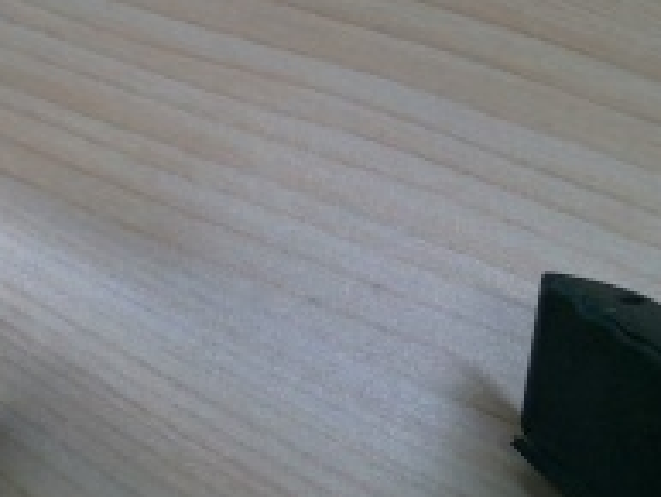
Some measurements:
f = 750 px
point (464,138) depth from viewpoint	5.9 in
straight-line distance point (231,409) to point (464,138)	2.7 in
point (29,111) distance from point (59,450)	2.6 in
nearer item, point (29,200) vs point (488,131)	Point (29,200)
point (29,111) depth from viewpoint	5.4 in
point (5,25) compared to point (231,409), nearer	Point (231,409)
